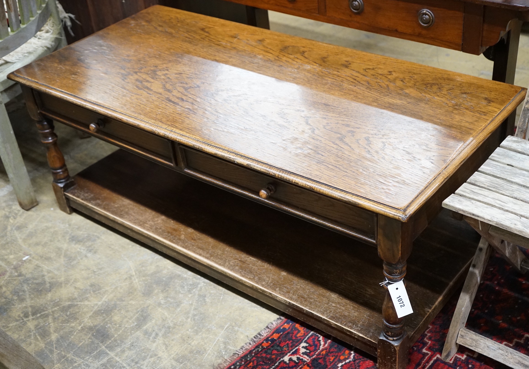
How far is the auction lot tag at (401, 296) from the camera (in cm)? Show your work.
Endpoints: (394, 282), (405, 315)
Actual size ≈ 10.0 cm
Size in the image = √((405 − 394)² + (315 − 282)²) = 35 px
Focal length ≈ 560 px
Distance from the camera = focal length × actual size ÷ size in the image = 560 × 10.0 ÷ 35 = 160.0 cm
